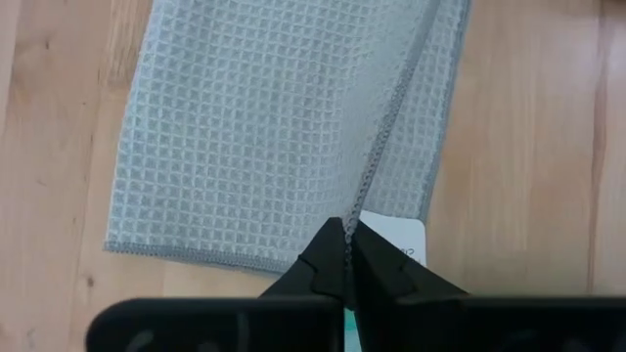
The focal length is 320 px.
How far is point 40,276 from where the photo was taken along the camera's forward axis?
0.176 m

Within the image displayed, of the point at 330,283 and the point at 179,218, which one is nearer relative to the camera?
the point at 330,283

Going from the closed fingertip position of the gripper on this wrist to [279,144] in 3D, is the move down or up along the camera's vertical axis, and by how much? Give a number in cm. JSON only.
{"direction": "up", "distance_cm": 4.0}

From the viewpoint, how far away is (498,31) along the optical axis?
0.218 m

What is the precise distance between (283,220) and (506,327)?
158 mm

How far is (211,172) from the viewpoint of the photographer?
0.183 meters

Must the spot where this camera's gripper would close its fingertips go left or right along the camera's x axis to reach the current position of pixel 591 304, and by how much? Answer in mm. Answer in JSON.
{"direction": "right", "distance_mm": 21}

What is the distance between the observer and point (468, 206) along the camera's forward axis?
0.692 feet

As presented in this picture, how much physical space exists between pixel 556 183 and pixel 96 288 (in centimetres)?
30.3

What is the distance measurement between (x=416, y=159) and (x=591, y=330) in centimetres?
17.5

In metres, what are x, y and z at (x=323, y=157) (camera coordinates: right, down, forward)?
(0.005, -0.013, 0.191)

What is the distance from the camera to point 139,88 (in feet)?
0.565

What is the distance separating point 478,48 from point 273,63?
0.141 metres

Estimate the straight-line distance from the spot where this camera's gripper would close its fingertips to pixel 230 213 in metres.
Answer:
0.096

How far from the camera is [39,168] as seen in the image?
178 mm

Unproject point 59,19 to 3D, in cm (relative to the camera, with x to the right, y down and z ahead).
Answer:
(-14.9, -9.3, 18.2)

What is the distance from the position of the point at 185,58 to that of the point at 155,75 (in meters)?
0.019

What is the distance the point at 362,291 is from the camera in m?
0.080

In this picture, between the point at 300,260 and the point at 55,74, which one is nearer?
the point at 300,260

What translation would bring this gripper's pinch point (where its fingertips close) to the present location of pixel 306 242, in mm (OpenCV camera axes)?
(-15, 18, 77)

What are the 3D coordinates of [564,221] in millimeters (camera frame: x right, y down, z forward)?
(175, 30, 220)

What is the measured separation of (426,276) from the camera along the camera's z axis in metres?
0.066

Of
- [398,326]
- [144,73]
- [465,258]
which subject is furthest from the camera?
[465,258]

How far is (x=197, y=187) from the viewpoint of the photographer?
18.0 centimetres

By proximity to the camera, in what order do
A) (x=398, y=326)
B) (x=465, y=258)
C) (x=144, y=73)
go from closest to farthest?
(x=398, y=326)
(x=144, y=73)
(x=465, y=258)

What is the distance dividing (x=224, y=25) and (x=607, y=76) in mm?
270

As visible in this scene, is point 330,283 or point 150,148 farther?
point 150,148
